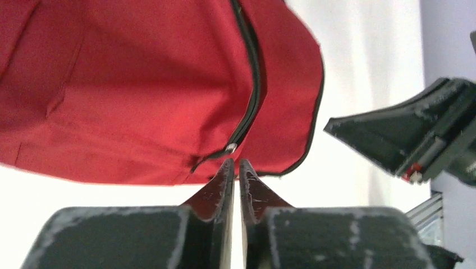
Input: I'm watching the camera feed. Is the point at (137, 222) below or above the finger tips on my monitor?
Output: Below
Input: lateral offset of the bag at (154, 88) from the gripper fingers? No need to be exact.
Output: Left 3 inches
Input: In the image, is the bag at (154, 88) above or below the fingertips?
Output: Above
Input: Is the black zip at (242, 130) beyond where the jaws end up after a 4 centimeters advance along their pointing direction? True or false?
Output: True
